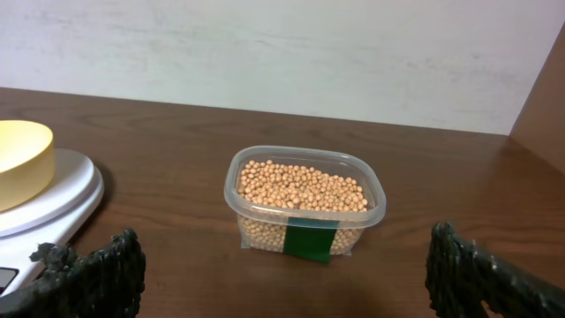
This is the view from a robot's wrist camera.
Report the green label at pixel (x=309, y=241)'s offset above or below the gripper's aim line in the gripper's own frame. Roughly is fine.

Down by 12 centimetres

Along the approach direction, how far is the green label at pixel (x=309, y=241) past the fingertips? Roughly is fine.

15 centimetres

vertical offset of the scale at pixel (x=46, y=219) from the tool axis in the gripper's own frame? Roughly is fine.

Down by 9 centimetres

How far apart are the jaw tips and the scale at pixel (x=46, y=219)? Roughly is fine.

28 centimetres

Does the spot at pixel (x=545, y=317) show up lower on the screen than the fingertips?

Yes

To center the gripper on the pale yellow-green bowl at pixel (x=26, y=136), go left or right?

Left

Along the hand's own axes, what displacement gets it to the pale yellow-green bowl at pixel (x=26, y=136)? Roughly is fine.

Left by 28 centimetres, down by 4 centimetres, forward by 22 centimetres

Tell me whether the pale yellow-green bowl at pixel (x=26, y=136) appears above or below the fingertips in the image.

Above

